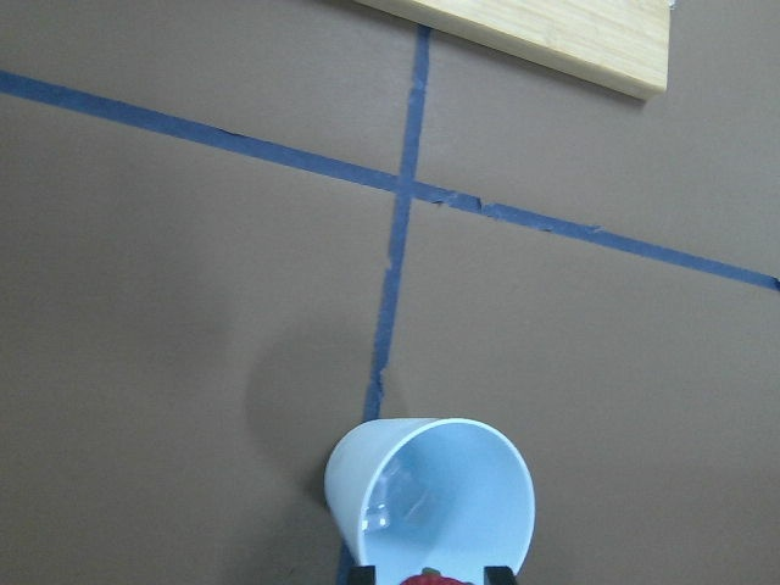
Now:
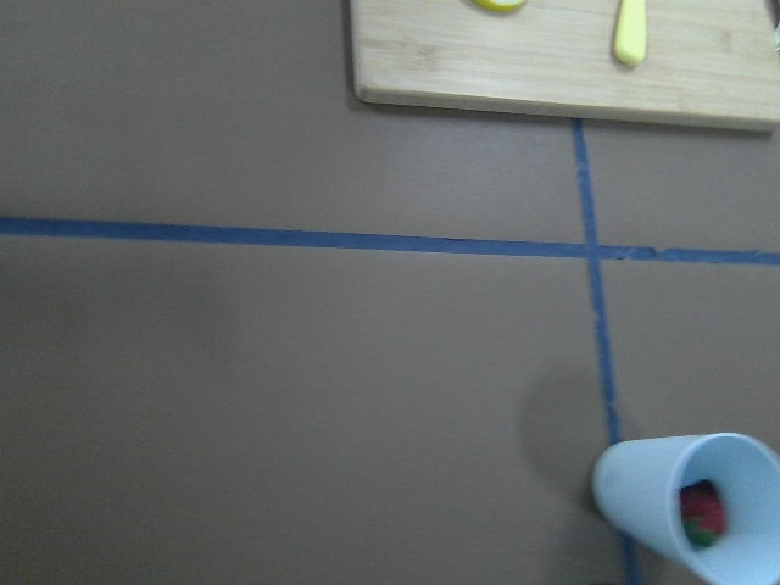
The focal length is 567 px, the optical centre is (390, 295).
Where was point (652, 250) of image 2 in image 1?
[477, 201]
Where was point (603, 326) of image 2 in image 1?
[394, 276]
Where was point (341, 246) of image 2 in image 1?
[46, 102]
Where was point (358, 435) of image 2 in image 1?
[17, 359]
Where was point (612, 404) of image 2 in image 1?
[385, 371]
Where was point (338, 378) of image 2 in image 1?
[1, 277]
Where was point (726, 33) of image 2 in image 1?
out of view
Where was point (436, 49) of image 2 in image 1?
out of view
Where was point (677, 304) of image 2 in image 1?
[489, 268]
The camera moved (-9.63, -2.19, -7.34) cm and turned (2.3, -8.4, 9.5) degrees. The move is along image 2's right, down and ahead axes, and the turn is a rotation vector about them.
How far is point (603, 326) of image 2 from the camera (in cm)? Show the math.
Match in image 1: (394, 276)
Lens distortion: small
Without the rotation = (394, 276) rotated by (-2.3, 8.4, -9.5) degrees = (476, 291)
Disparity in x = 476 - 603 = -127 px
Pixels from centre = 476 - 390 = 86 px
Depth = (focal length × move right - pixels from centre × move ahead) / disparity = (567 × (-9.63) - 86 × (-7.34)) / (-127) = (-5460.21 - (-631.24)) / (-127) = -4828.97 / (-127) = 38.0 cm
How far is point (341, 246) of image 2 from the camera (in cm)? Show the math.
Match in image 1: (46, 102)
Lens distortion: small
Without the rotation = (46, 102) rotated by (-2.3, 8.4, -9.5) degrees = (131, 188)
Disparity in x = 131 - 341 = -210 px
Pixels from centre = 131 - 390 = -259 px
Depth = (focal length × move right - pixels from centre × move ahead) / disparity = (567 × (-9.63) - (-259) × (-7.34)) / (-210) = (-5460.21 - 1901.06) / (-210) = -7361.27 / (-210) = 35.1 cm
